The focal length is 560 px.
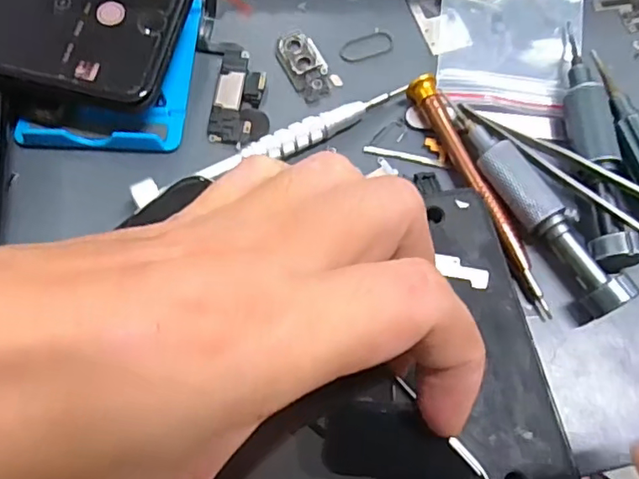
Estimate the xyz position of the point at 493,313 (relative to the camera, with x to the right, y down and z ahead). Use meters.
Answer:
(0.059, 0.025, 0.194)

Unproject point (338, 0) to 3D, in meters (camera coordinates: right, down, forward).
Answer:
(0.008, -0.111, 0.267)

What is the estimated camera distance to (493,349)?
0.624ft

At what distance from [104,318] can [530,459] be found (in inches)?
5.35

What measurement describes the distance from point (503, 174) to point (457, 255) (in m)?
0.042

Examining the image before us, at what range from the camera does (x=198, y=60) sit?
251mm

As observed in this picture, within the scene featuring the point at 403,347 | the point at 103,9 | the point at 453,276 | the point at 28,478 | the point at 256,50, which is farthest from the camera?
the point at 256,50

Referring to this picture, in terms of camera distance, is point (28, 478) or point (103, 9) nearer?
point (28, 478)

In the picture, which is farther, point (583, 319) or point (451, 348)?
point (583, 319)

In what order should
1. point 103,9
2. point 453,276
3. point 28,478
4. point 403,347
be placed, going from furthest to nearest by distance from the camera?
point 103,9 > point 453,276 > point 403,347 > point 28,478

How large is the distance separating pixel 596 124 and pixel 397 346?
0.147 m

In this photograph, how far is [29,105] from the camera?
0.755 ft

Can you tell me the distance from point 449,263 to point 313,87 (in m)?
0.100

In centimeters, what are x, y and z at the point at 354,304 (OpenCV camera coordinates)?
(0.8, 1.5, 12.7)

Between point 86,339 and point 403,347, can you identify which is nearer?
point 86,339

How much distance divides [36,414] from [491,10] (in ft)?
0.803

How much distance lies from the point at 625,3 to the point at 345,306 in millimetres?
226

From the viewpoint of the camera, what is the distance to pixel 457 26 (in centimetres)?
25.8

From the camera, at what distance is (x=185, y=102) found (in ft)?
0.794

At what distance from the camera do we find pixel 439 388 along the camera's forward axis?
5.99 inches

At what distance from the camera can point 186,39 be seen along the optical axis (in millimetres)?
252

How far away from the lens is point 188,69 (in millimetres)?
248

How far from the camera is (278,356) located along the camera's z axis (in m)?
0.118
